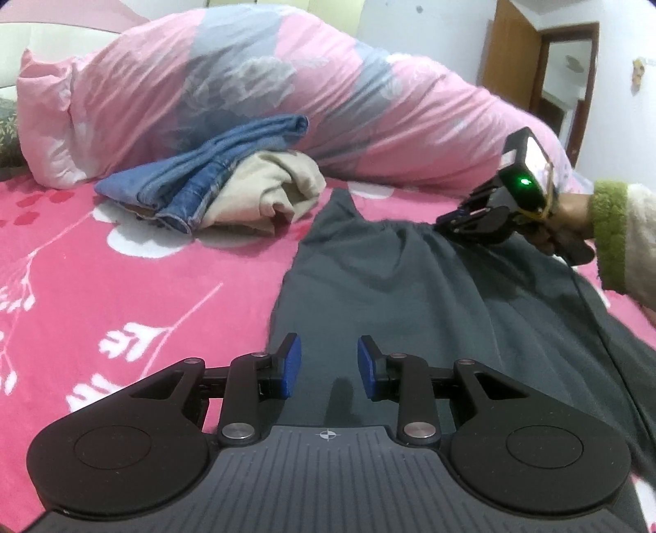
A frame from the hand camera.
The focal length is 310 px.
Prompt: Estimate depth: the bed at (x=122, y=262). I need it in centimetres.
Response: About 23.2 centimetres.

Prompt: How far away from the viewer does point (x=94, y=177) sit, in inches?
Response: About 14.7 inches.

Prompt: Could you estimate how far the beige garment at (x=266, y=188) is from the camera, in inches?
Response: About 10.9 inches.

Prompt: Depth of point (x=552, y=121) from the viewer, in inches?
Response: About 79.2 inches.

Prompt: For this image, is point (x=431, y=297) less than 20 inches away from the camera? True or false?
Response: True.

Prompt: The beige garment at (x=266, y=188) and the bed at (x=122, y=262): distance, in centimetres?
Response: About 15.3 centimetres.

